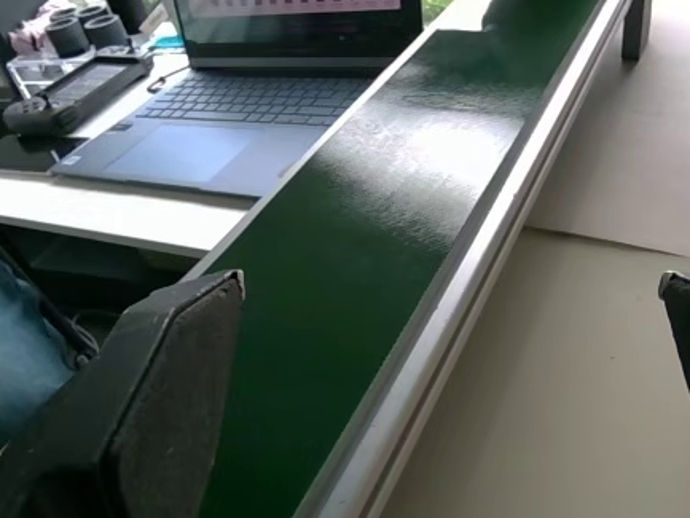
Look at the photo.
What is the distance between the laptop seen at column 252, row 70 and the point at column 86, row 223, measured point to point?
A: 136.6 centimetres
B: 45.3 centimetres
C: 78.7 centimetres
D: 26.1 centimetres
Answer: D
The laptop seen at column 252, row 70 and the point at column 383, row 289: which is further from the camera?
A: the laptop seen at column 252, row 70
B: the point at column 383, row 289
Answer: A
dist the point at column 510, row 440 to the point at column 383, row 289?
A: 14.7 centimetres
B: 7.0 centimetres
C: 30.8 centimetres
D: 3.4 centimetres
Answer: B
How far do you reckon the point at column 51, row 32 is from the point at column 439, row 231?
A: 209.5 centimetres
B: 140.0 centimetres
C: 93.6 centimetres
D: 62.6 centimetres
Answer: C
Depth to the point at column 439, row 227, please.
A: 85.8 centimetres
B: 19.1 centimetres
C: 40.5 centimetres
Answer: B
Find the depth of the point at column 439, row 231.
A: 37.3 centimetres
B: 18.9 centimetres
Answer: B
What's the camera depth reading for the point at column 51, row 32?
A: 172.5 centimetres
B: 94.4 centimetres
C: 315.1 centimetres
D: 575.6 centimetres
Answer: B
